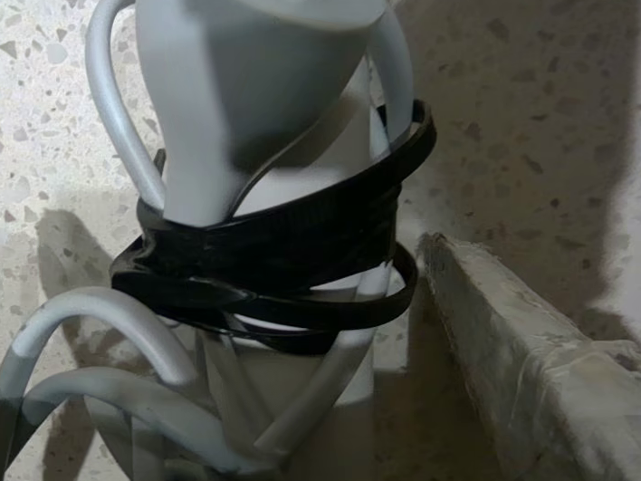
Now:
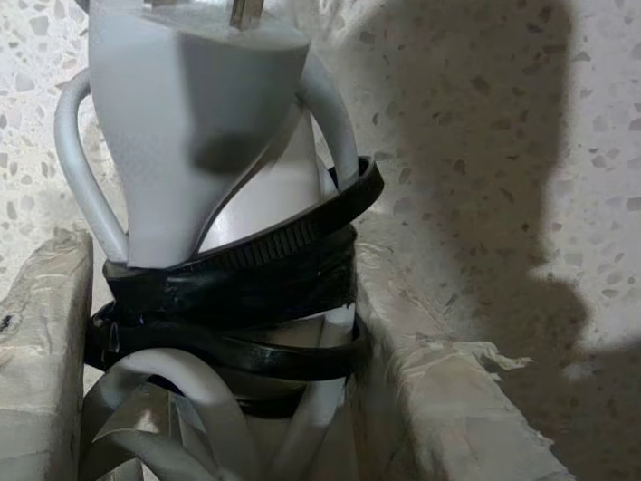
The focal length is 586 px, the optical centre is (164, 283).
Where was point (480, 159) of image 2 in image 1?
[498, 121]
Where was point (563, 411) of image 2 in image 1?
hidden
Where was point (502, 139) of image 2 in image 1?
[525, 95]
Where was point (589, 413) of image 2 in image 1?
hidden
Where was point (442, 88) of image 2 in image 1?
[450, 34]
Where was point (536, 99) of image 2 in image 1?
[568, 44]
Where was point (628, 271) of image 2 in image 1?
out of view
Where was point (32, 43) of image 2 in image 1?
out of view
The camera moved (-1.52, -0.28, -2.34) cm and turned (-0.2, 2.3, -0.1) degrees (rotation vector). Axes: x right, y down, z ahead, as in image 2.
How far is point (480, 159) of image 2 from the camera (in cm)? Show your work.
In image 1: (498, 121)
Lens distortion: small
With the camera's turn undone = (498, 121) rotated by (0.2, -2.3, 0.1) degrees = (468, 123)
Disparity in y = 123 - 159 = -36 px
Pixels from centre = 123 - 283 = -160 px
Depth = (focal length × move down - pixels from centre × move ahead) / disparity = (586 × (-0.28) - (-160) × (-2.34)) / (-36) = (-164.08 - 374.4) / (-36) = -538.48 / (-36) = 15.0 cm
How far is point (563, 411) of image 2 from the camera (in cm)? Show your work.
In image 1: hidden, so can't triangulate
Depth by eye ≈ 16.2 cm
